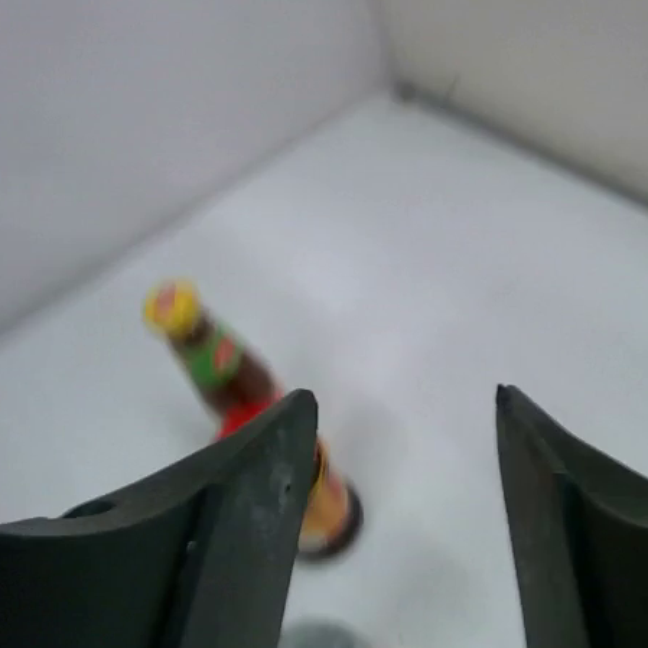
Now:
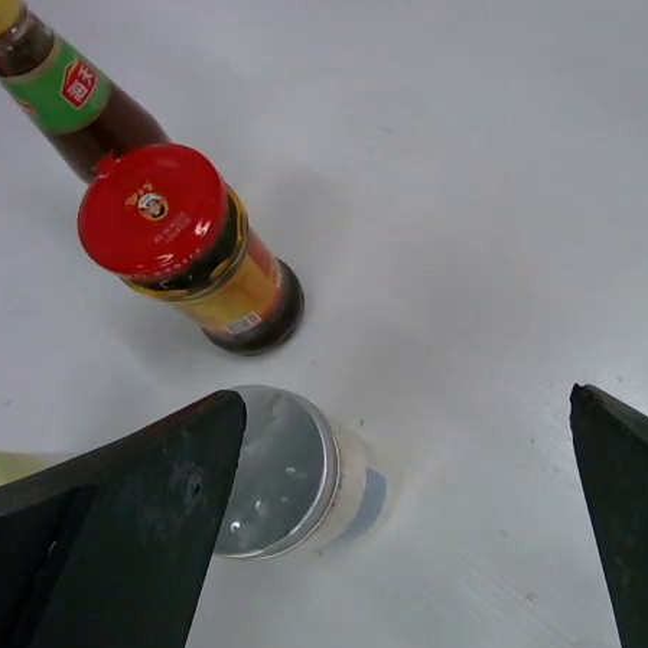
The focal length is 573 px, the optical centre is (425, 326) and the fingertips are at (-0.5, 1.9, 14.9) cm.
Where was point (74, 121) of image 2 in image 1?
[218, 383]
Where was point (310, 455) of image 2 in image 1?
out of view
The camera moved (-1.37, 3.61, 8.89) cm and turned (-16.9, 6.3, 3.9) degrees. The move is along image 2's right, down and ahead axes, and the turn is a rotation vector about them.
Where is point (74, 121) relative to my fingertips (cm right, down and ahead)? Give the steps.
In image 1: (218, 383)
Lens distortion: small
Corrected for the turn = (218, 383) rotated by (16.9, -6.3, -3.9) degrees = (139, 228)
Shift in y = 228 - 121 = 107 px
Pixels from centre = 228 - 326 = -98 px
Depth = (focal length × move down - pixels from centre × move ahead) / shift = (573 × 3.61 - (-98) × 8.89) / 107 = (2068.53 - (-871.22)) / 107 = 2939.75 / 107 = 27.5 cm
Right of the camera ≈ -17.1 cm
Down from the camera ≈ -9.9 cm
Offset = (right, down, depth) - fingertips = (-17.1, -9.9, 27.5) - (-0.5, 1.9, 14.9) = (-16.6, -11.8, 12.6) cm
Is that point where the fingertips would close? no
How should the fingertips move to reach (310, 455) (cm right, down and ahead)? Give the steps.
In image 1: out of view, so can't triangulate
Estimated depth ≈ 19.9 cm
Right of the camera = (x - centre x) × depth / focal length = (310 - 425) × 19.9 / 573 = -4.0 cm
Down from the camera = (y - centre y) × depth / focal length = (455 - 326) × 19.9 / 573 = 4.5 cm
Offset = (right, down, depth) - fingertips = (-4.0, 4.5, 19.9) - (-0.5, 1.9, 14.9) = (-3.5, 2.6, 5.0) cm
Is that point where the fingertips would close? no
